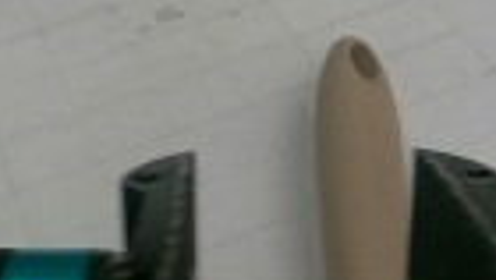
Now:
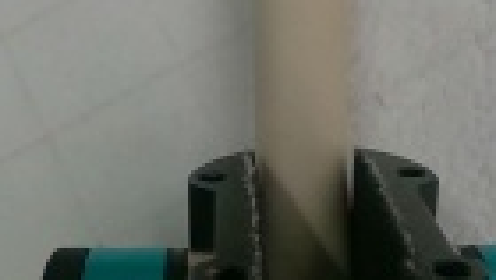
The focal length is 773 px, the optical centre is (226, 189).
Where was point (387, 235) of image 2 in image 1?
on the gripper
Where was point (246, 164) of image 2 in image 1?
on the gripper
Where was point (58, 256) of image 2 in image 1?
on the gripper
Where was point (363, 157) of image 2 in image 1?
on the gripper
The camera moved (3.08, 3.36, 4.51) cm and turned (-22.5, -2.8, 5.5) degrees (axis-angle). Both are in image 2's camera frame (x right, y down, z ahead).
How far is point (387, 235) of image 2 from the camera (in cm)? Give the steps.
In image 1: it moves with the camera, so can't triangulate
Estimated depth ≈ 8.0 cm
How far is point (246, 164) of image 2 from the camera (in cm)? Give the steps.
In image 1: it moves with the camera, so can't triangulate
Estimated depth ≈ 9.3 cm
